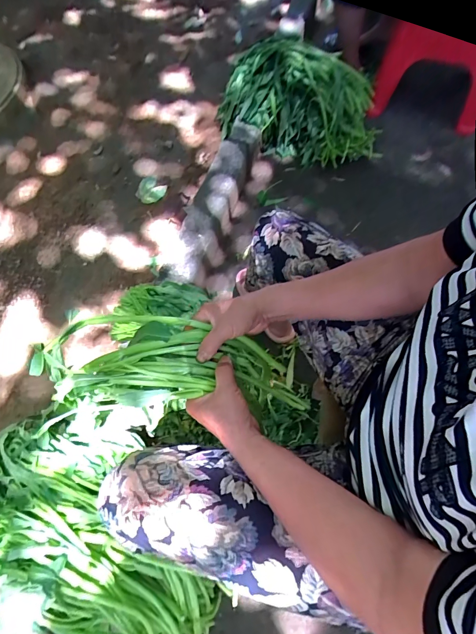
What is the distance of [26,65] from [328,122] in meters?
1.191

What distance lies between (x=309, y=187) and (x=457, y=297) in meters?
0.930

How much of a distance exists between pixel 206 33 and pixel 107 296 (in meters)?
1.247

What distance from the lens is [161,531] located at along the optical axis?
1.115 feet

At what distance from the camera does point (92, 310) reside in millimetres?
926

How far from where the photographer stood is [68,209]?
105.4 cm

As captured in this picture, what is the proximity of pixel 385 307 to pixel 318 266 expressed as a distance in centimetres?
10.8

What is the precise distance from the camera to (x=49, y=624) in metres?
0.545

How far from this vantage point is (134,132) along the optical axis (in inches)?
47.40

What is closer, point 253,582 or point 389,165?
point 253,582

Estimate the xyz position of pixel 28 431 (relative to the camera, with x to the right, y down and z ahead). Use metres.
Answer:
(-0.374, 0.204, 0.614)

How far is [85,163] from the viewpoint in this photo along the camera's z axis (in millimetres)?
1136

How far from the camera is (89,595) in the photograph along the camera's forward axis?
0.512m

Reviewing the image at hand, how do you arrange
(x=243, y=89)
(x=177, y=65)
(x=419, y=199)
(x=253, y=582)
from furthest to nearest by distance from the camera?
(x=177, y=65) > (x=419, y=199) > (x=243, y=89) > (x=253, y=582)

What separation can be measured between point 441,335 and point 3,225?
119.5cm

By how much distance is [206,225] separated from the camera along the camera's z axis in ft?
2.981

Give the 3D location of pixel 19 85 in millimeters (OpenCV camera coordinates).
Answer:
(-763, -809, 1199)

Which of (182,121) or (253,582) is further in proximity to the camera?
(182,121)

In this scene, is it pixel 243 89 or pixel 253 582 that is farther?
pixel 243 89

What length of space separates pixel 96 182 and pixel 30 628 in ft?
3.530

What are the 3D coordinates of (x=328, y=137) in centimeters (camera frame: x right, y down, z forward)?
(29.4, -58.3, 111.6)

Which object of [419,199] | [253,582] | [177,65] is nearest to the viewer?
[253,582]

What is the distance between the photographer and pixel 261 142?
1.125 m
